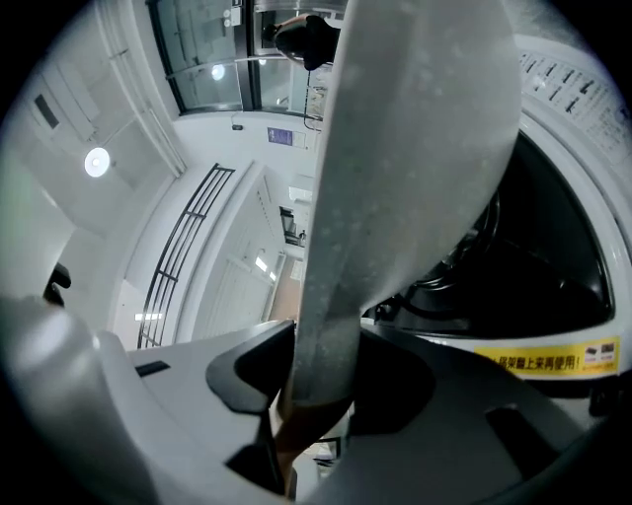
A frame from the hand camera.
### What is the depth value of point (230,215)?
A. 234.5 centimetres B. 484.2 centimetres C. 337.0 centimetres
A

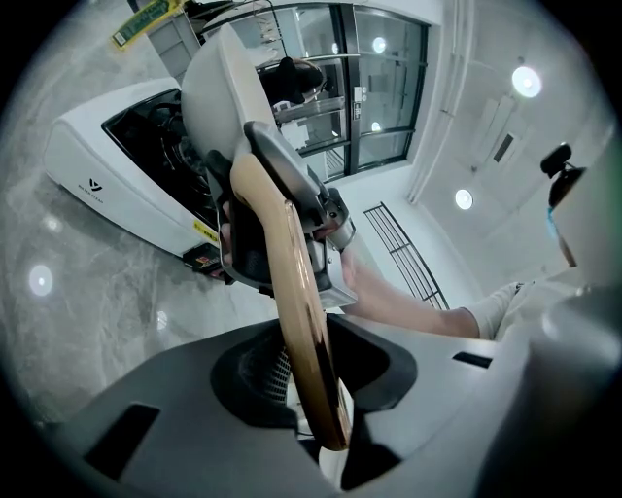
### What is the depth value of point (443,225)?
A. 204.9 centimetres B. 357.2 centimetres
B

